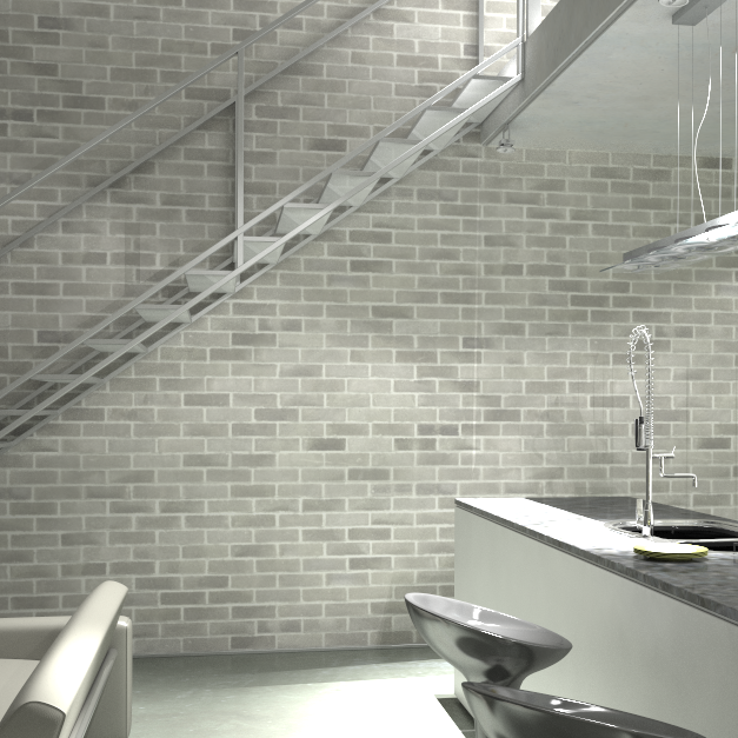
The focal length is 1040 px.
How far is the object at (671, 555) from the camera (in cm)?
312.3
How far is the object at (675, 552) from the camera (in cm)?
312.3
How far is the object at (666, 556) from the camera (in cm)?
312.3
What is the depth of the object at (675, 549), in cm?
312.3
